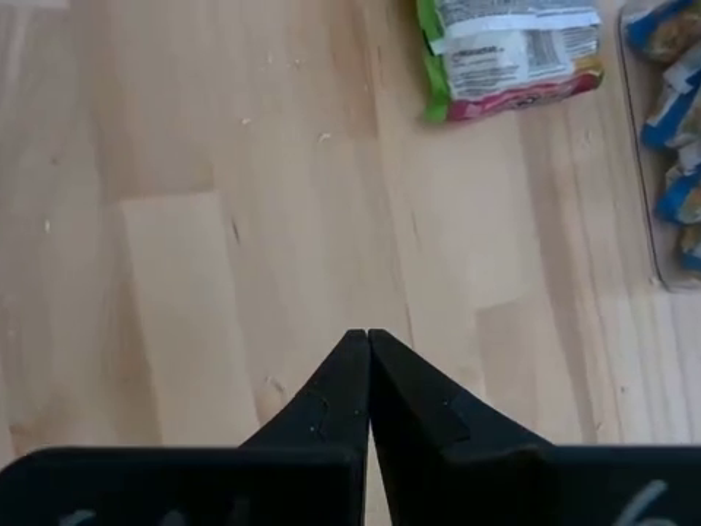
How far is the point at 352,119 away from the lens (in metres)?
0.248

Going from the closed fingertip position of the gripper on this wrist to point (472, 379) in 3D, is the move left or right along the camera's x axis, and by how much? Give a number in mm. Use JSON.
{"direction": "right", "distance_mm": 66}

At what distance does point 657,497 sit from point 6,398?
19.8 centimetres

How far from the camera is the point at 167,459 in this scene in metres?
0.033

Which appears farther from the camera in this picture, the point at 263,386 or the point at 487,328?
the point at 487,328

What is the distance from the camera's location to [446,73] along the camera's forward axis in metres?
0.256

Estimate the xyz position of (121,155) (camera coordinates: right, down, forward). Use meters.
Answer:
(-0.094, -0.044, 0.190)

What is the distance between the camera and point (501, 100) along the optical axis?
27.6cm

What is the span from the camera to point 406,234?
0.260 m

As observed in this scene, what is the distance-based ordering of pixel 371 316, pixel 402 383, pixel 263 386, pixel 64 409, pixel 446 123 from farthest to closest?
1. pixel 446 123
2. pixel 371 316
3. pixel 263 386
4. pixel 64 409
5. pixel 402 383

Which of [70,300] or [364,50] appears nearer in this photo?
[70,300]

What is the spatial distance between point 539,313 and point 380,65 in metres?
0.183

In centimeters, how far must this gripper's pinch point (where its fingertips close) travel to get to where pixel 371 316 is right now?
13.6

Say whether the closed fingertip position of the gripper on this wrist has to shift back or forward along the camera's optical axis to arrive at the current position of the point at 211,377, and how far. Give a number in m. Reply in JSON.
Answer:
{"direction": "forward", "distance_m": 0.092}

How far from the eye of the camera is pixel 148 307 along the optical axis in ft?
0.626

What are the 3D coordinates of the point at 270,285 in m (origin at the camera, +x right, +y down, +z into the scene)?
(-0.037, 0.011, 0.219)

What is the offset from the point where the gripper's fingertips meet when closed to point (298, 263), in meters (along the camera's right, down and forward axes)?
(-0.030, -0.019, 0.117)

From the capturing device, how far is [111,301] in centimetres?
18.4

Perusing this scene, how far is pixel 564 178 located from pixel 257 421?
10.20 inches

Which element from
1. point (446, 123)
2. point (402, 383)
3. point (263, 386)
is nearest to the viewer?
point (402, 383)

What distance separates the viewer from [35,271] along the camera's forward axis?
0.172m

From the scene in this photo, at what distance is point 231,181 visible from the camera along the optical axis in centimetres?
21.3

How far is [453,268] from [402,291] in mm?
39

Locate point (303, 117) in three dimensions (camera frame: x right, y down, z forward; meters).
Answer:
(-0.024, -0.072, 0.233)

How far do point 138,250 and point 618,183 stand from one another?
341mm

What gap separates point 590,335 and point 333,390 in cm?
31.5

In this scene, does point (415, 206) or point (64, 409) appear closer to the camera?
point (64, 409)
